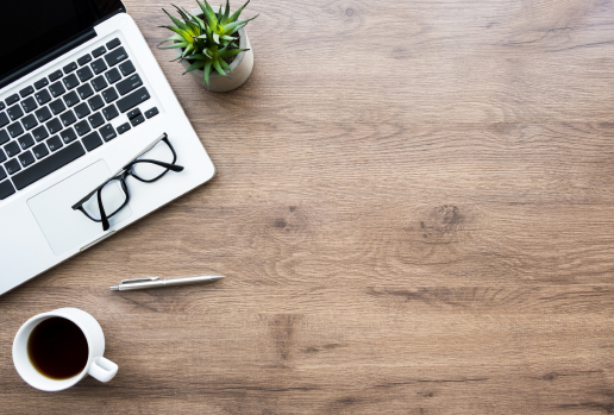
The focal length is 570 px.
(1) distance camera the silver pen located at (161,282)
Solution: 67.1 cm
(2) Along the viewing direction, how far away is the concrete plant pot located at (236,65)?
Solution: 63.1 cm
(3) From this vantage point, how far off is the eyeglasses?
Solution: 66.2 cm
(4) distance from camera to the keyboard key located at (48,165)?
Solution: 65.8 cm
